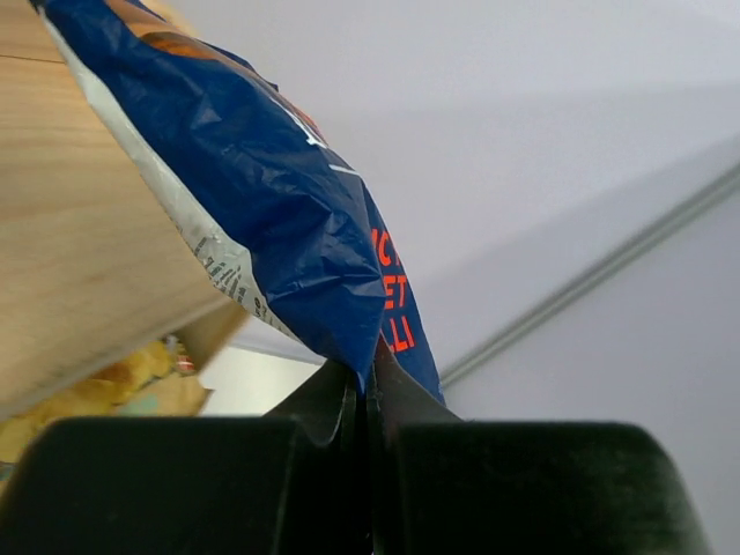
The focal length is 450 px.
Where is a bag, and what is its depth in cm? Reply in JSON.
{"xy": [283, 226], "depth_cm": 10.5}
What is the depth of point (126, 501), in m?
0.030
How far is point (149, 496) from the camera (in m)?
0.030
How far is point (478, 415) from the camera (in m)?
1.003
